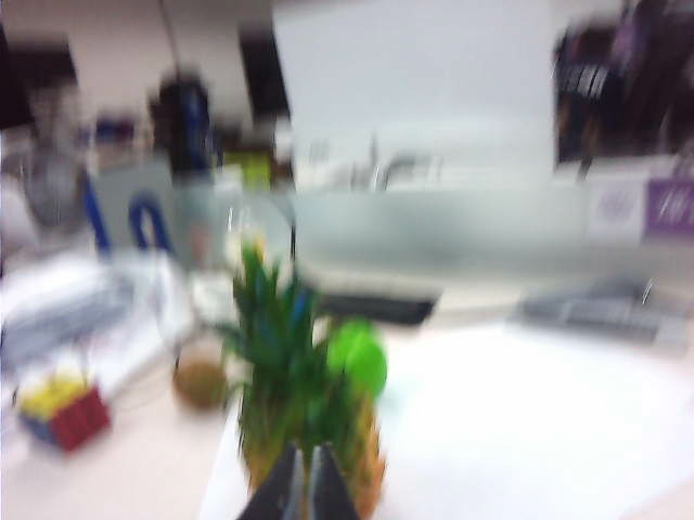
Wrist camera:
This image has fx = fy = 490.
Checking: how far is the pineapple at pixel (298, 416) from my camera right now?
12.1 in from the camera.
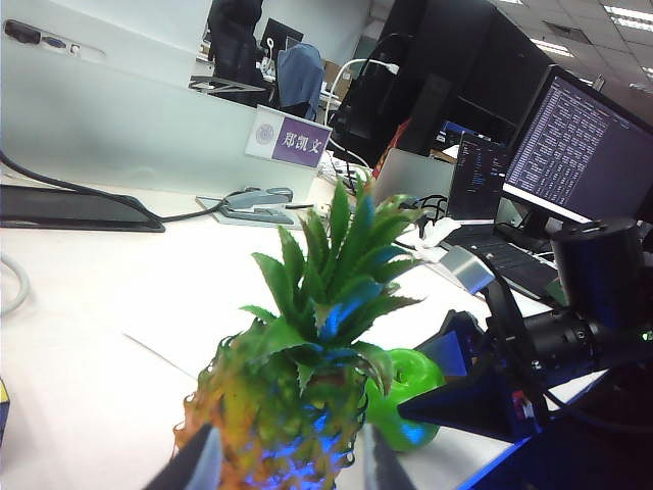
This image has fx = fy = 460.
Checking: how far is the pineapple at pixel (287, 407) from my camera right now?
9.1 in from the camera.
